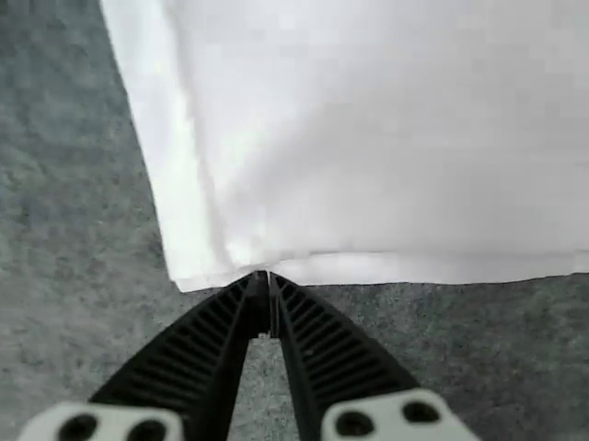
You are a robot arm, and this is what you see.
Input: What is the depth value of the spot at (109,225)? Report lengths in centimeters. Round it.
Output: 15
Input: What's the distance from my viewpoint to the spot at (322,44)? Report lengths in centimeters. Round it.
Output: 12
Input: So is the spot at (340,203) further from the camera than 30 cm, would you say? Return a boolean.
Output: False
Input: the spot at (390,153) further than 9 cm from cam
Return a boolean.
Output: True
Input: Depth comparison between the spot at (87,274) and the spot at (454,44): which is farther?
Output: spot at (87,274)
Input: What's the distance from my viewpoint to the spot at (525,74)? Report lengths in centimeters. Round it.
Output: 13
Input: What is the Euclidean distance between the spot at (454,44) and the spot at (87,274)? Report lengths in centimeters. Round it.
Output: 15
